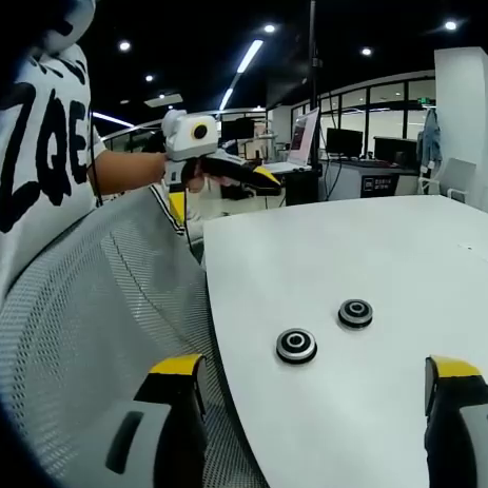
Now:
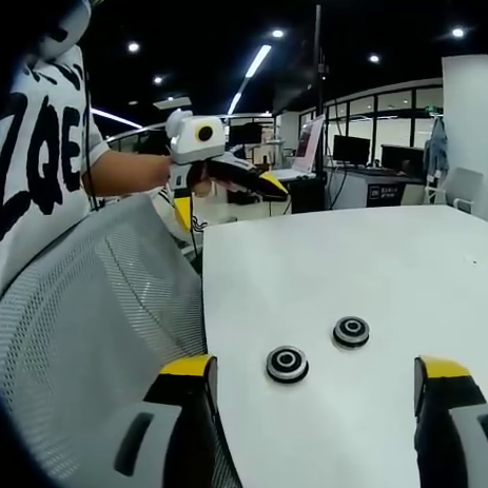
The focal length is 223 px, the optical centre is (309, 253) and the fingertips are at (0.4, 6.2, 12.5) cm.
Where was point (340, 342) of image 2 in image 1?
[346, 323]
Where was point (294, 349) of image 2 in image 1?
[303, 331]
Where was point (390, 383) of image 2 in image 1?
[396, 362]
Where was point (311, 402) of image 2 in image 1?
[320, 384]
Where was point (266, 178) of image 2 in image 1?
[259, 172]
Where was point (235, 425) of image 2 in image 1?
[249, 408]
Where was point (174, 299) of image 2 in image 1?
[177, 291]
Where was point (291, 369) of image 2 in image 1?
[301, 350]
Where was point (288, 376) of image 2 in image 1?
[298, 357]
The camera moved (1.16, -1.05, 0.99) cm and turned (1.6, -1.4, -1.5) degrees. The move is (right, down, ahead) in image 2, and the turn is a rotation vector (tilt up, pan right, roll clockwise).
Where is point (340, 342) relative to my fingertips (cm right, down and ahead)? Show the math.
Same point in image 1: (346, 323)
Lens distortion: too large to triangulate
Depth ≈ 24.5 cm
Right of the camera ≈ 3.7 cm
Down from the camera ≈ 10.3 cm
Offset = (right, down, depth) - fingertips = (3.7, 10.3, 24.5) - (0.4, 6.2, 12.5) = (3.3, 4.1, 12.0) cm
Is that point where the fingertips would close? no
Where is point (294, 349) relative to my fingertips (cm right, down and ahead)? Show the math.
Same point in image 1: (303, 331)
Lens distortion: small
Without the rotation = (303, 331) rotated by (-1.6, 1.4, 1.5) degrees = (306, 338)
Disparity in x = 306 - 294 = 12 px
Pixels from centre = 306 - 309 = -3 px
Depth = (focal length × move right - pixels from centre × move ahead) / disparity = (223 × 1.16 - (-3) × 0.99) / 12 = (258.68 - (-2.97)) / 12 = 261.65 / 12 = 21.8 cm
Right of the camera ≈ -1.6 cm
Down from the camera ≈ 10.0 cm
Offset = (right, down, depth) - fingertips = (-1.6, 10.0, 21.8) - (0.4, 6.2, 12.5) = (-2.0, 3.8, 9.3) cm
Is that point where the fingertips would close? no
